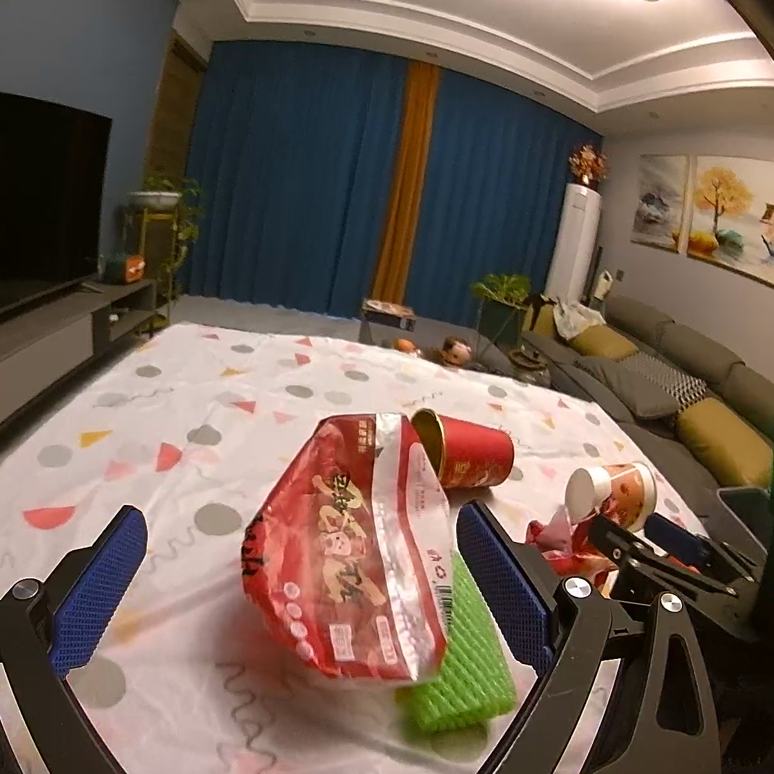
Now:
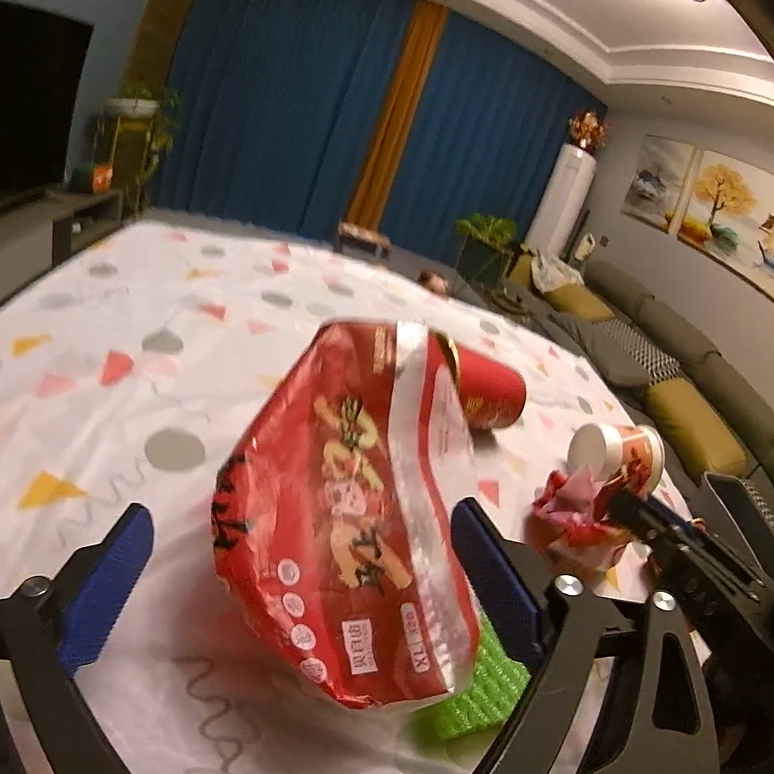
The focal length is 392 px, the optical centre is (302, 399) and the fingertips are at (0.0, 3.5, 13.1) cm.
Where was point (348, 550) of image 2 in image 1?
[336, 578]
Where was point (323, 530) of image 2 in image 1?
[317, 565]
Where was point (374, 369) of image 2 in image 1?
[358, 451]
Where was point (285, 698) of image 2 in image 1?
[296, 694]
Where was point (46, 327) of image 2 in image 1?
[106, 423]
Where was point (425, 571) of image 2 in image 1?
[397, 594]
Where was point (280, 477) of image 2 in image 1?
[288, 530]
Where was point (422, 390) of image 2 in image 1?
[398, 463]
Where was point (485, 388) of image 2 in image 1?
[471, 453]
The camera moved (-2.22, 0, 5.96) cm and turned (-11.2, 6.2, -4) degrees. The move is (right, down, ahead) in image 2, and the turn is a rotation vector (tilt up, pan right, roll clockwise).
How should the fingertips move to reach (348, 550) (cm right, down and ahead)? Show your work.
In image 1: (336, 578)
Lens distortion: small
Without the rotation = (336, 578) rotated by (11.2, -6.2, 4) degrees = (283, 492)
Parallax in x = 283 − 348 = -65 px
Pixels from centre = 283 − 302 = -19 px
Depth = (focal length × move right − pixels from centre × move ahead) ÷ parallax = (392 × (-2.22) − (-19) × 5.96) ÷ (-65) = (-870.24 − (-113.24)) ÷ (-65) = -757 ÷ (-65) = 11.6 cm
Right of the camera ≈ 1.4 cm
Down from the camera ≈ 4.7 cm
Offset = (right, down, depth) − fingertips = (1.4, 4.7, 11.6) − (0.0, 3.5, 13.1) = (1.4, 1.2, -1.5) cm
Between the fingers? yes
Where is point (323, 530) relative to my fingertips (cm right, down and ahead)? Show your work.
In image 1: (317, 565)
Lens distortion: small
Without the rotation = (317, 565) rotated by (11.2, -6.2, 4) degrees = (266, 480)
Parallax in x = 266 − 323 = -57 px
Pixels from centre = 266 − 302 = -36 px
Depth = (focal length × move right − pixels from centre × move ahead) ÷ parallax = (392 × (-2.22) − (-36) × 5.96) ÷ (-57) = (-870.24 − (-214.56)) ÷ (-57) = -655.68 ÷ (-57) = 11.5 cm
Right of the camera ≈ 0.6 cm
Down from the camera ≈ 4.0 cm
Offset = (right, down, depth) − fingertips = (0.6, 4.0, 11.5) − (0.0, 3.5, 13.1) = (0.6, 0.5, -1.6) cm
Between the fingers? yes
